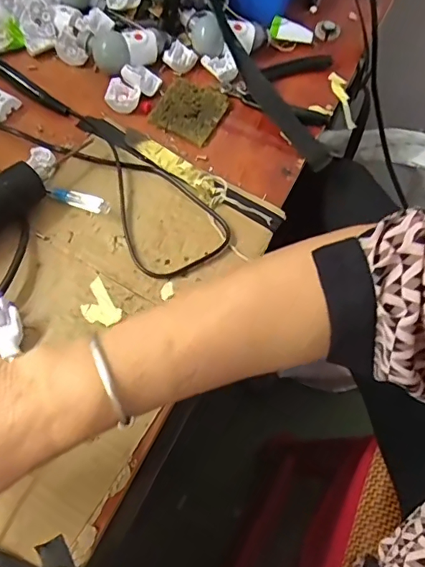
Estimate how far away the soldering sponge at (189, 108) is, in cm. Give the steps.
Endpoints: (162, 93), (217, 128)
Actual span ≈ 6.2 cm
Apparent span = √((217 − 162)² + (128 − 93)²) = 65 px
Focal length ≈ 470 px
Distance = focal length × actual span ÷ apparent span = 470 × 6.2 ÷ 65 = 44.8 cm
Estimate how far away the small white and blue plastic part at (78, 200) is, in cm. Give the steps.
Endpoints: (46, 191), (109, 209)
Actual span ≈ 5.5 cm
Apparent span = √((109 − 46)² + (209 − 191)²) = 66 px
Distance = focal length × actual span ÷ apparent span = 470 × 5.5 ÷ 66 = 39.2 cm
